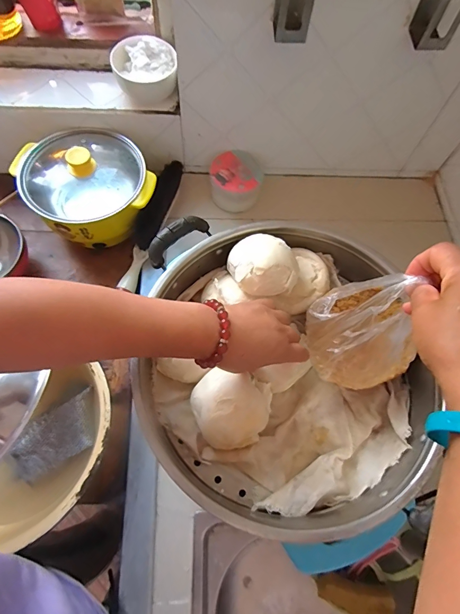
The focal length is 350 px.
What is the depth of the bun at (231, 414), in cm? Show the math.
Endpoints: (221, 369), (221, 450)
Actual span ≈ 9.1 cm
Apparent span = 450 - 369 = 81 px
Distance = focal length · actual span / apparent span = 350 · 9.1 / 81 = 39.3 cm
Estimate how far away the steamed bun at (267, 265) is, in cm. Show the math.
Endpoints: (226, 266), (298, 266)
Actual span ≈ 8.7 cm
Apparent span = 298 - 226 = 72 px
Distance = focal length · actual span / apparent span = 350 · 8.7 / 72 = 42.3 cm
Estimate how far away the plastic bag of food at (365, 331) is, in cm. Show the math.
Endpoints: (305, 331), (411, 331)
Actual span ≈ 10.7 cm
Apparent span = 411 - 305 = 106 px
Distance = focal length · actual span / apparent span = 350 · 10.7 / 106 = 35.3 cm
